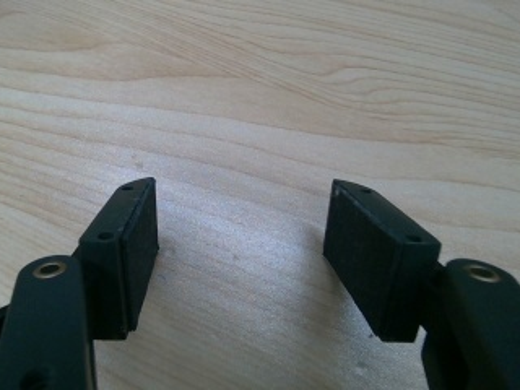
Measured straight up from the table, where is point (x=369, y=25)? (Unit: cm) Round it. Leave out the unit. 0
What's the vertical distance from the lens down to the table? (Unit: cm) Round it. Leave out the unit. 10
